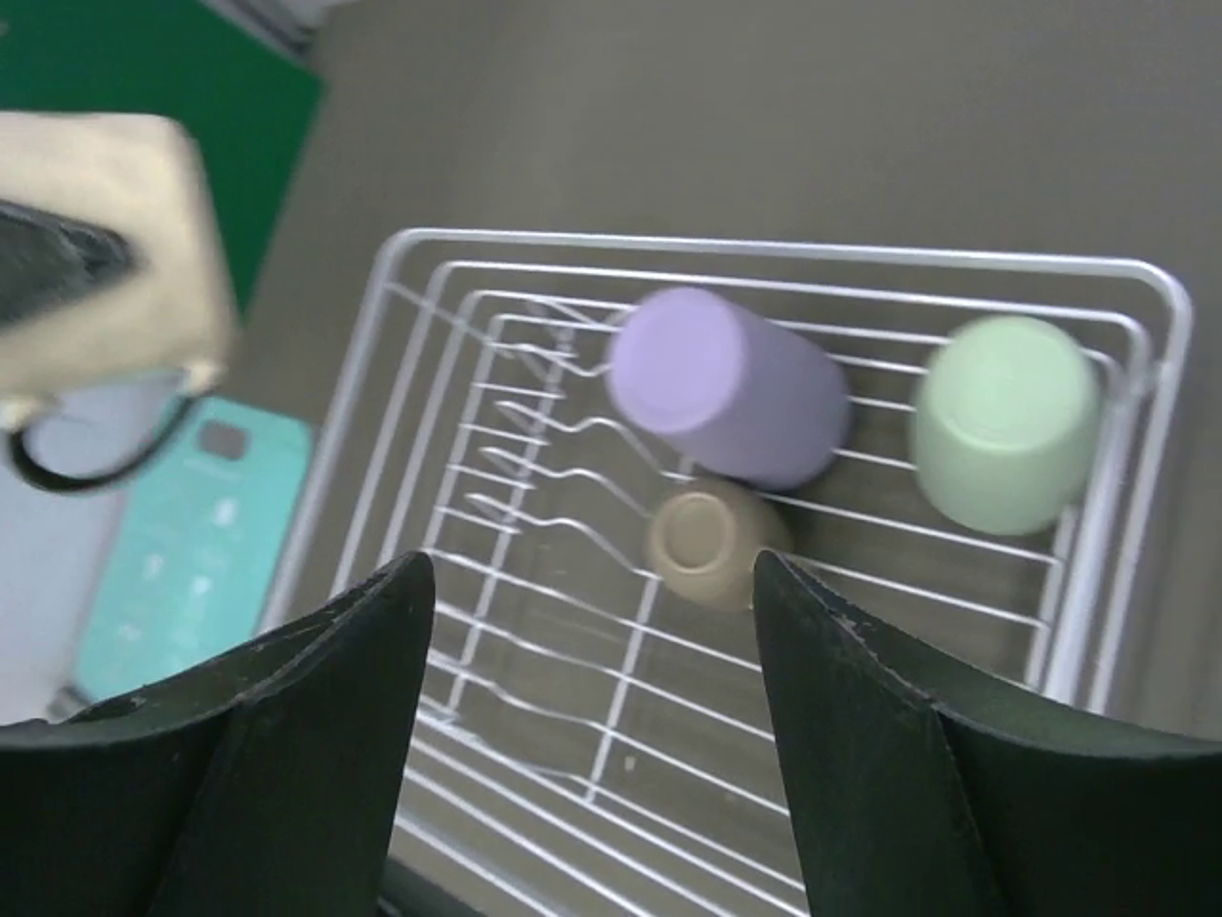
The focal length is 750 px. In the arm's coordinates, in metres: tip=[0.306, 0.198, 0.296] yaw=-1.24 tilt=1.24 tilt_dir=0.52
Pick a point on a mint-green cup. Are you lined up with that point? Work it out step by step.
Mint-green cup: at (1003, 434)
Going straight down, the gripper lands at: (857, 653)
Offset right in the image ~ 0.080 m
Offset up in the image ~ 0.064 m
Image right, in the arm's axes = (cos(yaw), sin(yaw)) = (cos(-1.24), sin(-1.24)) = (0.325, -0.946)
Image up, in the arm's axes = (-sin(yaw), cos(yaw)) = (0.946, 0.325)
Move = offset right * image right + offset up * image up = 0.080 * (0.325, -0.946) + 0.064 * (0.946, 0.325) = (0.087, -0.055) m
Goal = tip + move = (0.306, 0.198) + (0.087, -0.055) = (0.393, 0.143) m
Length of the move = sqrt(0.087**2 + (-0.055)**2) = 0.103 m
Lined up (within 0.02 m)? 0.103 >= 0.02, so no
